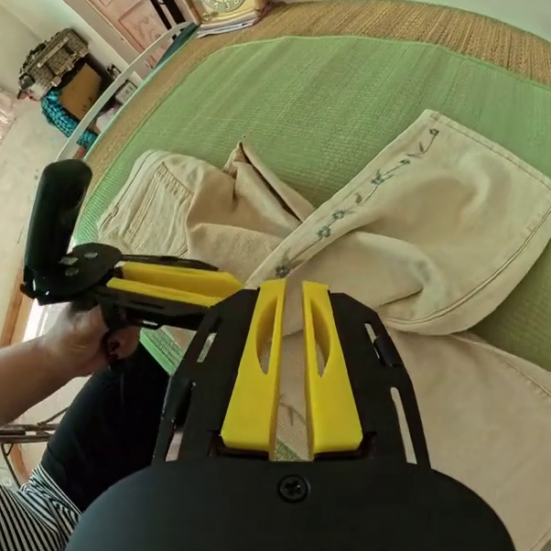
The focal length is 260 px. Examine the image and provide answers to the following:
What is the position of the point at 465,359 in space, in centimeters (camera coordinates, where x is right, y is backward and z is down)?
(14.2, -15.4, 6.1)

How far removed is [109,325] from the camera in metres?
0.16

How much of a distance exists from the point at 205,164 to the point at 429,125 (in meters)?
0.26

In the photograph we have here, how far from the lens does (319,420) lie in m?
0.06

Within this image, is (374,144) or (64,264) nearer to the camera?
(64,264)

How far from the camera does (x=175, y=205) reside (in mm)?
294

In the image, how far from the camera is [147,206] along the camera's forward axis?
0.33 meters

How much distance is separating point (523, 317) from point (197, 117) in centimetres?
52.4

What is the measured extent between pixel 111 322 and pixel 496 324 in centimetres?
28.9

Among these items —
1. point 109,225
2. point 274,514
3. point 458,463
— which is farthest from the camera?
point 109,225

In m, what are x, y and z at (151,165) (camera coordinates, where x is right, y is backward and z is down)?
(-0.181, -0.336, -0.161)

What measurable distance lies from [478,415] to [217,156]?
0.41 m

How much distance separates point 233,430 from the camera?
2.31 inches

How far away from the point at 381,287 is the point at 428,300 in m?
0.04

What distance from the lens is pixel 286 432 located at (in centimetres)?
19.3

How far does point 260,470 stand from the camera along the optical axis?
4.6 centimetres

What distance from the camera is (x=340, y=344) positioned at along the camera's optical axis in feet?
0.27

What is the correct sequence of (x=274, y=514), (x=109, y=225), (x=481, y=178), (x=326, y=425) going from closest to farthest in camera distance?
(x=274, y=514) < (x=326, y=425) < (x=481, y=178) < (x=109, y=225)

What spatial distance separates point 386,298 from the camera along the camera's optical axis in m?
0.18

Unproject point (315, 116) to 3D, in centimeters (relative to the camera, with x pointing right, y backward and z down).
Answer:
(4.8, -29.4, -20.3)

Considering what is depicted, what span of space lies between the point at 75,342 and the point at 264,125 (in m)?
0.33

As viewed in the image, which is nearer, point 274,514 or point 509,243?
point 274,514

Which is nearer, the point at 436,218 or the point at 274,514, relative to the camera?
the point at 274,514
